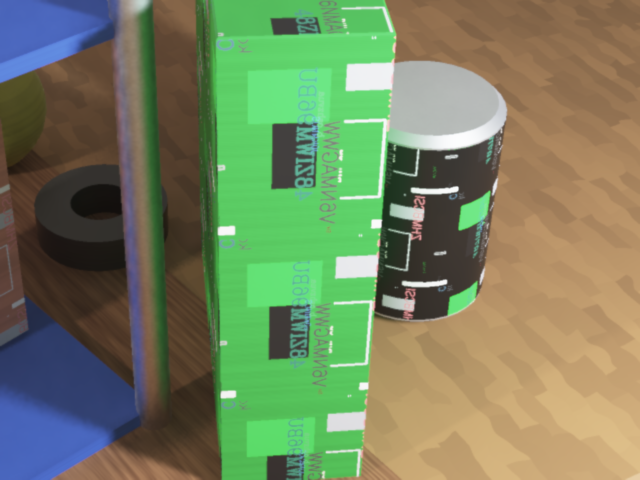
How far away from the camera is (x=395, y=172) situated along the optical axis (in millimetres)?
599

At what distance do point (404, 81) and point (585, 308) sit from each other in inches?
5.94

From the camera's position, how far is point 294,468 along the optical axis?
1.851 feet

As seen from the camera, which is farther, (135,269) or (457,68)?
(457,68)

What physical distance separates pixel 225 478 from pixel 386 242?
13.8cm

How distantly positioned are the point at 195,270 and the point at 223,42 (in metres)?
0.262

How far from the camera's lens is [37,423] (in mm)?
582

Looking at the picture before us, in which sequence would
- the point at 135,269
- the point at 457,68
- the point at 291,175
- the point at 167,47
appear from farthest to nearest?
the point at 167,47 → the point at 457,68 → the point at 135,269 → the point at 291,175

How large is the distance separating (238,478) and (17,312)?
137 mm

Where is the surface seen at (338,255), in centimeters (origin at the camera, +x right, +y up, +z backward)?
(0.7, -0.6, -49.5)

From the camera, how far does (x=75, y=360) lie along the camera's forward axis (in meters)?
0.614

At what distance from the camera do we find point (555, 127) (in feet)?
2.628

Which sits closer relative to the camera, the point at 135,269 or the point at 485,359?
the point at 135,269

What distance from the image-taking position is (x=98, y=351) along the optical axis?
0.630m

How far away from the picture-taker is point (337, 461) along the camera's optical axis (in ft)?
1.853

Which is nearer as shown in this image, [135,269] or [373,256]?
[373,256]

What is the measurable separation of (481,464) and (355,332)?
0.342 feet

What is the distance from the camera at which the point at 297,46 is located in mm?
438

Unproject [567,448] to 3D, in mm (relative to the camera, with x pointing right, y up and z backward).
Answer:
(111, -93, -591)

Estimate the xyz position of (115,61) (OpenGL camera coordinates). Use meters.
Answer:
(-0.074, 0.064, -0.478)

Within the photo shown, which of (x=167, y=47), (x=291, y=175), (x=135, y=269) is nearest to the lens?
(x=291, y=175)

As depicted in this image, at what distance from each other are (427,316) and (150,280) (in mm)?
165

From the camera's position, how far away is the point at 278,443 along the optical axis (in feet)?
1.816
